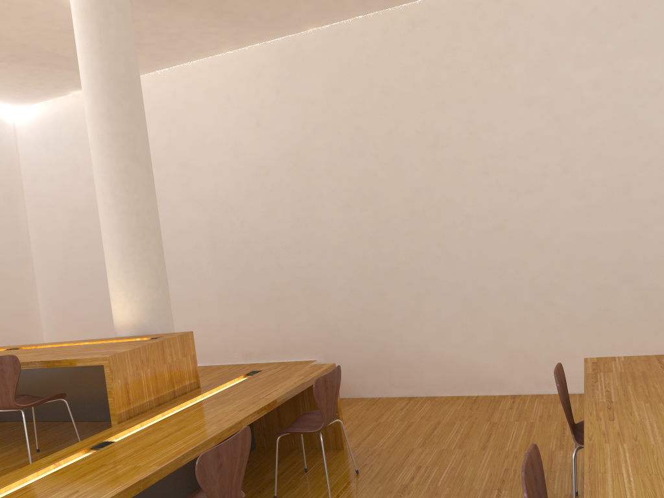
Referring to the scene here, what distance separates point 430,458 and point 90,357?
7.11 feet

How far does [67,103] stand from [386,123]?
12.8 feet

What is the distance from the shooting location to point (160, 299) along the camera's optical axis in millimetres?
4278

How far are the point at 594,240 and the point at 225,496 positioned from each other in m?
3.46

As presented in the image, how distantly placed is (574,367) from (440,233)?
1.52m

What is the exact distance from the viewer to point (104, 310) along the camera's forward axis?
659 cm

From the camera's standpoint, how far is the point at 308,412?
3661 millimetres

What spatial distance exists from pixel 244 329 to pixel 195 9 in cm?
301

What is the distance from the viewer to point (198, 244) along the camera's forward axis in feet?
19.7

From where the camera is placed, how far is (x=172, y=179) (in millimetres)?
6099

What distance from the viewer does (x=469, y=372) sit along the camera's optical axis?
4.95 meters

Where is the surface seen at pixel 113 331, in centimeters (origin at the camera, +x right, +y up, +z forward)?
(-248, -93, 654)

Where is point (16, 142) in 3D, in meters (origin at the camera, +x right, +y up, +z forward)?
(-3.84, 1.30, 7.00)

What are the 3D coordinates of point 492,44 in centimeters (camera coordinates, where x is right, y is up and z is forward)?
(132, 168, 472)

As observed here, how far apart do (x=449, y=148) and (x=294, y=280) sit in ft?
6.31

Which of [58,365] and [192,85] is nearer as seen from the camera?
[58,365]

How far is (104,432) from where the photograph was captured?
10.1 feet

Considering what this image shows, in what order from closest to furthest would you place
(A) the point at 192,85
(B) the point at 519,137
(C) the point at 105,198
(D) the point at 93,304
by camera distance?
(C) the point at 105,198 < (B) the point at 519,137 < (A) the point at 192,85 < (D) the point at 93,304

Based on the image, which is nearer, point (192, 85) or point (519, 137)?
point (519, 137)

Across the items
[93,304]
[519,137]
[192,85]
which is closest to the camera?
[519,137]

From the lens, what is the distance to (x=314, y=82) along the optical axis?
5382 millimetres

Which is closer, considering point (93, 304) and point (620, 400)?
point (620, 400)

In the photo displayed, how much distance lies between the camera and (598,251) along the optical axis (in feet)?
14.7
